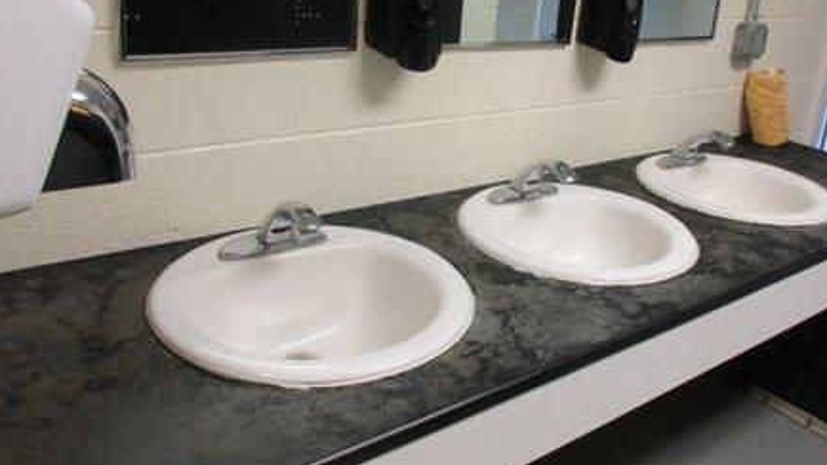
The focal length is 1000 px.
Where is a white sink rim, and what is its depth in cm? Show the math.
Pixel: (309, 370)
Edge pixels: (149, 321), (473, 313)
Span in pixels = sqrt((473 - 149)**2 + (321 - 313)**2) = 324 px
Physical span ~ 43.9 cm
Distance = focal length * physical span / span in pixels = 1000 * 43.9 / 324 = 135.5 cm
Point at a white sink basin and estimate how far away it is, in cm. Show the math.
Pixel: (311, 311)
Edge pixels: (147, 315), (471, 303)
Span in pixels = sqrt((471 - 147)**2 + (315 - 303)**2) = 324 px
Physical span ~ 50.7 cm
Distance = focal length * physical span / span in pixels = 1000 * 50.7 / 324 = 156.5 cm
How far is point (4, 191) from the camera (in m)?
0.856
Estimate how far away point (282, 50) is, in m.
1.626
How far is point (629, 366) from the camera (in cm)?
151.9
